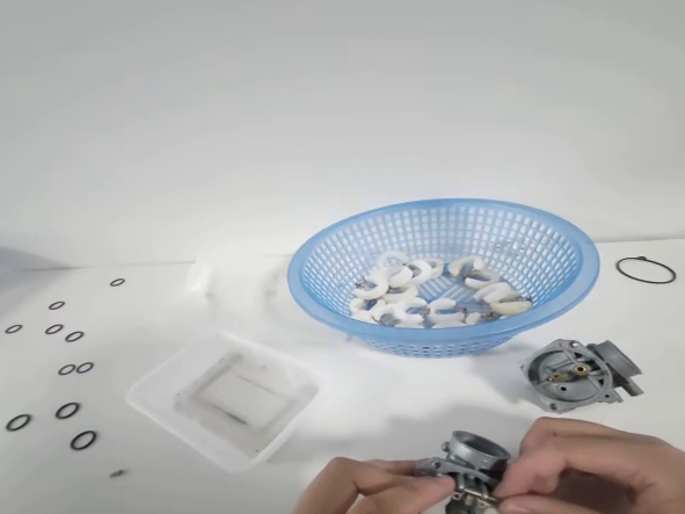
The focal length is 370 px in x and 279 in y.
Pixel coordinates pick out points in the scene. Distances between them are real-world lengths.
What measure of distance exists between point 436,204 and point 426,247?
7.2 centimetres

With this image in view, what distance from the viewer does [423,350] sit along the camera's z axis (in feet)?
1.002

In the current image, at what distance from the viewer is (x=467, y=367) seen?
1.047 feet

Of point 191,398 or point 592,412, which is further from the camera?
point 191,398

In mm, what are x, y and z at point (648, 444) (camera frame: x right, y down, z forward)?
(161, 128, 166)

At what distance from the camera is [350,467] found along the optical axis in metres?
0.175

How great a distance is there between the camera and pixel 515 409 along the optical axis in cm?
27.1

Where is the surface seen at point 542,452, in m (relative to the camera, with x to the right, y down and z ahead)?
(0.107, 0.137, 0.171)

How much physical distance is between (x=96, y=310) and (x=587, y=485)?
62.6 centimetres

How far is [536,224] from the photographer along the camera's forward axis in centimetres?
38.6

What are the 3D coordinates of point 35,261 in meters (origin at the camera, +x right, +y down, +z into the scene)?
(-0.621, 0.017, 0.773)

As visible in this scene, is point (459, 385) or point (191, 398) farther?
point (191, 398)

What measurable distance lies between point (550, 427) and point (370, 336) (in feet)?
0.466

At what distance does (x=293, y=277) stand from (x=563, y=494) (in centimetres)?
30.3

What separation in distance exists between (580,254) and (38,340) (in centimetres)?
66.7

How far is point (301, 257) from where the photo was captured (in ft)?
1.286

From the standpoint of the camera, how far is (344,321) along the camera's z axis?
28.9 cm

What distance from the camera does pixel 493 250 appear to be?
44.4 centimetres

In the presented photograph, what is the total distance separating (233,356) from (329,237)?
0.208 metres

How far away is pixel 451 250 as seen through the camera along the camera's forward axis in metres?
0.475
